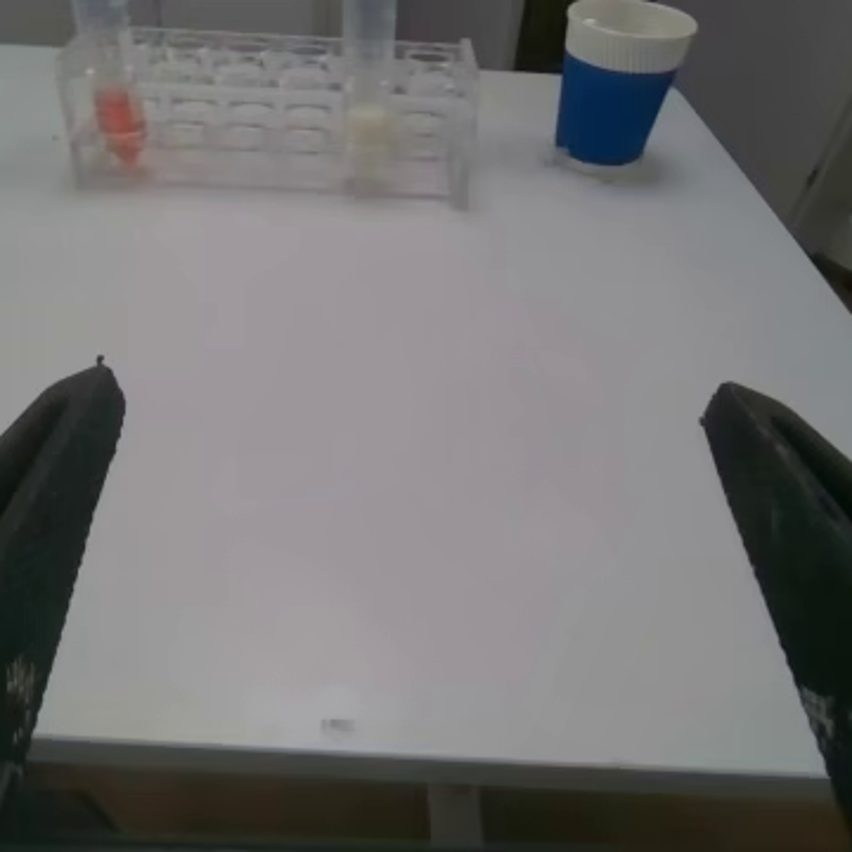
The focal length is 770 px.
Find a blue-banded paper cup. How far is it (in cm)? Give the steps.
Pixel: (616, 110)
Edges: (564, 80), (665, 90)
Span in the image = sqrt((665 - 564)^2 + (90 - 80)^2) = 101 px
Physical span: about 6.1 cm
Distance from the camera = focal length * physical span / span in the image = 770 * 6.1 / 101 = 46.5 cm
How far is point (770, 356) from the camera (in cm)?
37.4
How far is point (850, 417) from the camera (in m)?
0.344
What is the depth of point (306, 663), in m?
0.246
